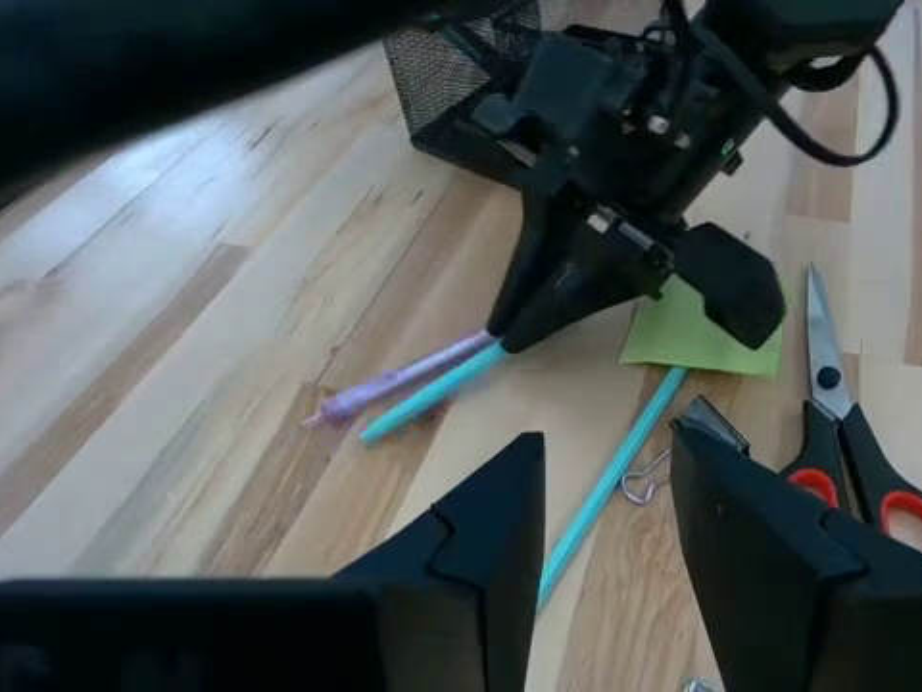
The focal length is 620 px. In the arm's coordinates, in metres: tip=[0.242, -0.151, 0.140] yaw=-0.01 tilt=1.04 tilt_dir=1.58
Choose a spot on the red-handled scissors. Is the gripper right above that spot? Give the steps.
Red-handled scissors: at (859, 462)
Going straight down, the gripper lands at: (600, 672)
Offset right in the image ≈ 0.113 m
Offset up in the image ≈ 0.078 m
Image right, in the arm's axes = (cos(yaw), sin(yaw)) = (cos(-0.01), sin(-0.01)) = (1.000, -0.010)
Image up, in the arm's axes = (-sin(yaw), cos(yaw)) = (0.010, 1.000)
Move = offset right × image right + offset up × image up = 0.113 × (1.000, -0.010) + 0.078 × (0.010, 1.000) = (0.114, 0.077) m
Goal = tip + move = (0.242, -0.151) + (0.114, 0.077) = (0.356, -0.074) m
Distance to move = √(0.114² + 0.077²) = 0.138 m
Lined up (within 0.02 m)? 0.138 ≥ 0.02, so no
